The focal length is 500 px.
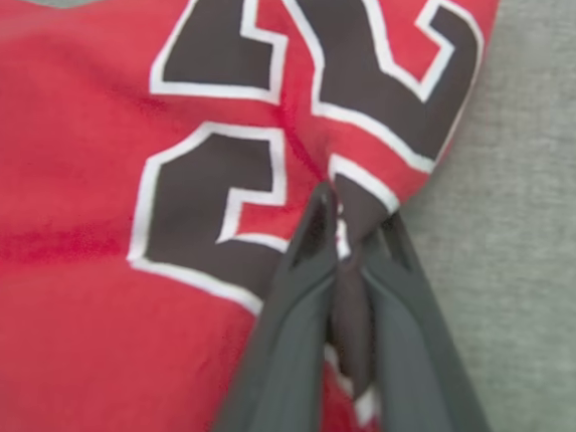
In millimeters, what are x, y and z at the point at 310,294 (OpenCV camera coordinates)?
(3, 12, 75)

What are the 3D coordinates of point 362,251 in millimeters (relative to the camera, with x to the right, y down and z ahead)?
(12, 6, 80)

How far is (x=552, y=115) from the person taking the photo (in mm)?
108

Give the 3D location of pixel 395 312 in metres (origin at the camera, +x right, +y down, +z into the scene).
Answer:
(0.015, 0.013, 0.069)

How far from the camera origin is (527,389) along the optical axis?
0.271 ft

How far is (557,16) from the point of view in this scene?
0.125 metres

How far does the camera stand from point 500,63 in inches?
4.77

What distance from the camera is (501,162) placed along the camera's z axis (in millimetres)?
106

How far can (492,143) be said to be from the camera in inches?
4.30

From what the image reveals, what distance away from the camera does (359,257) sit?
3.10 inches

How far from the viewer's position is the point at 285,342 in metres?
0.069

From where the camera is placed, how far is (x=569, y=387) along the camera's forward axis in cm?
8.1
